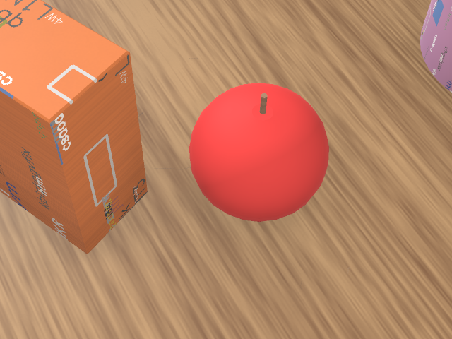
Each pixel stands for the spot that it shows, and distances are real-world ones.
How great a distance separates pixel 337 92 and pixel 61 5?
0.16 m

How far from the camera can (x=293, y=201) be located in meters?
0.30

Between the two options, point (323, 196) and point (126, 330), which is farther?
point (323, 196)

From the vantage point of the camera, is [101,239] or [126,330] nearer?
[126,330]

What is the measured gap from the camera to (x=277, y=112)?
29.7 cm

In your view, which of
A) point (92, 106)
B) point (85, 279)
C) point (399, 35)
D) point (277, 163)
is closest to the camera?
point (92, 106)

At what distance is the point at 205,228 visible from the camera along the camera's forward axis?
330 millimetres

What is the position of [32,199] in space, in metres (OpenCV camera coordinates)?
(-0.083, 0.013, 0.315)

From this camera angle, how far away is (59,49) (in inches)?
10.32

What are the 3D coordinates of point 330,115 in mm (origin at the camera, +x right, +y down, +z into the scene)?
(52, -27, 368)

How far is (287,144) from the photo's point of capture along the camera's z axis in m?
0.29

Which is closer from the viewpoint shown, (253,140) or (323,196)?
(253,140)

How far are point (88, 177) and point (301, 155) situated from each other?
0.277ft

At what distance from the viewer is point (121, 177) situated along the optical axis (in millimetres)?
309

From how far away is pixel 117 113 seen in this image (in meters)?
0.28

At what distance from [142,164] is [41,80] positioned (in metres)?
0.08

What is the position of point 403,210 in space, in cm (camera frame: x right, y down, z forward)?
(8.1, 1.9, 33.7)

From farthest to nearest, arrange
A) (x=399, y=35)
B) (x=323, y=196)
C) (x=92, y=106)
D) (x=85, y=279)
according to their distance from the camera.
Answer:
(x=399, y=35) > (x=323, y=196) > (x=85, y=279) > (x=92, y=106)

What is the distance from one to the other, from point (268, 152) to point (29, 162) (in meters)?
0.09

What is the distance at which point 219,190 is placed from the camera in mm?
301

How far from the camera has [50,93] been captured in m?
0.25

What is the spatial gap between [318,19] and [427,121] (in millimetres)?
86
